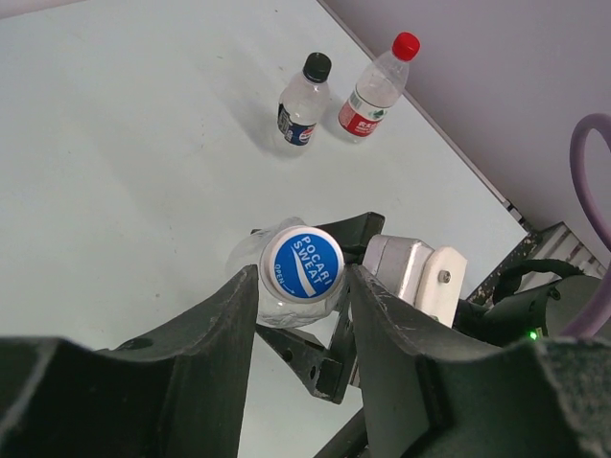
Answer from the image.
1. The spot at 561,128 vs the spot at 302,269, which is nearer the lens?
The spot at 302,269.
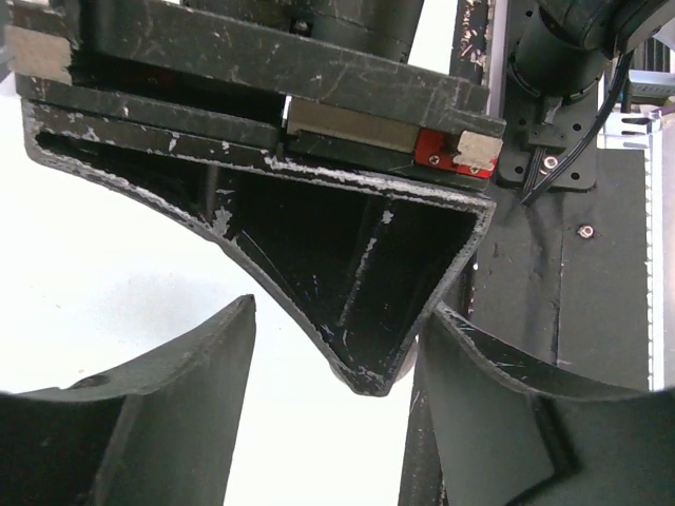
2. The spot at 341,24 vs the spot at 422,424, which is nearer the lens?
The spot at 341,24.
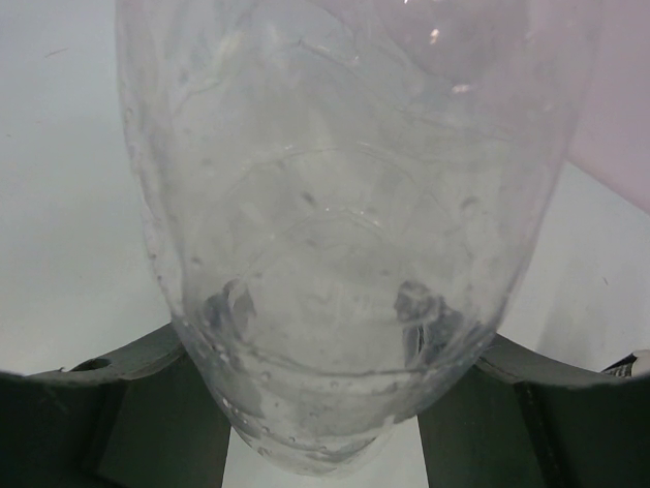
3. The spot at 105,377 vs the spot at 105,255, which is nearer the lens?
The spot at 105,377.
